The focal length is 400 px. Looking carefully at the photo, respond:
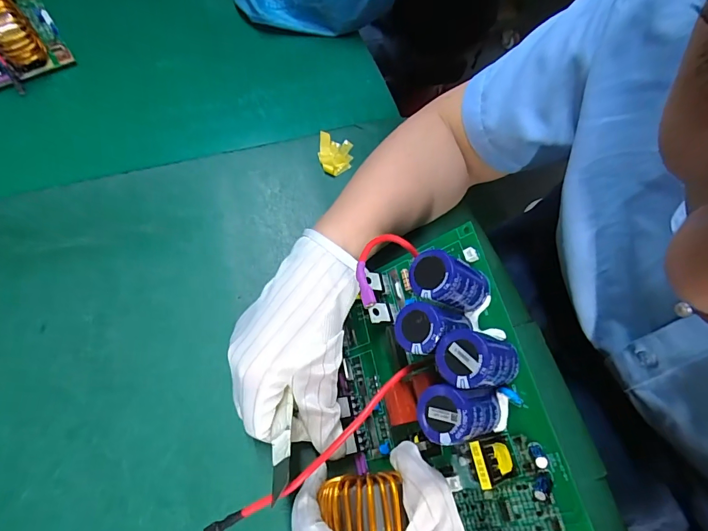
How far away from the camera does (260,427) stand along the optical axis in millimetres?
252

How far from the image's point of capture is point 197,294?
0.343m

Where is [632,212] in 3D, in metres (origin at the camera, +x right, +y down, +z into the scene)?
(0.202, -0.039, 0.286)

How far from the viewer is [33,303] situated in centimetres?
32.9

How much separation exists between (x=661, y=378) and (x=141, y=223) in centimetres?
45.0

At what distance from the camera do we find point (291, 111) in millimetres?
440

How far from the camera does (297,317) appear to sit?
0.817 ft

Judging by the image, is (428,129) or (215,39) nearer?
(428,129)

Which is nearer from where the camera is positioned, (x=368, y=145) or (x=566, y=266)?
(x=566, y=266)

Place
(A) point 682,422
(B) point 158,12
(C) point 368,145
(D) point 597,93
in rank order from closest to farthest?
(D) point 597,93
(A) point 682,422
(C) point 368,145
(B) point 158,12

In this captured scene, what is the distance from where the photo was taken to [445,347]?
0.213 meters

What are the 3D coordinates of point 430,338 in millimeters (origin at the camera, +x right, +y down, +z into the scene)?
(43, 40, 219)

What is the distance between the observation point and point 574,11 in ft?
0.888

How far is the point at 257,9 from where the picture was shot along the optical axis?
0.473 metres

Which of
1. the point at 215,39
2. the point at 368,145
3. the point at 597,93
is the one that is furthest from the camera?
the point at 215,39

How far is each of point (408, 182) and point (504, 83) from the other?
0.107 m

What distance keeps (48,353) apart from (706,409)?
1.590 feet

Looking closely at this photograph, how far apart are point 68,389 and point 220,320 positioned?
120 millimetres

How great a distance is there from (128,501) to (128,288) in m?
0.164

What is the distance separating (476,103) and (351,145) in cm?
13.9

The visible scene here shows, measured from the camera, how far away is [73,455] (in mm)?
283

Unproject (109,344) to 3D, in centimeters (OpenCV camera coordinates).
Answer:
(-19.8, 6.4, 32.0)

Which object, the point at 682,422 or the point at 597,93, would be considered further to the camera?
the point at 682,422
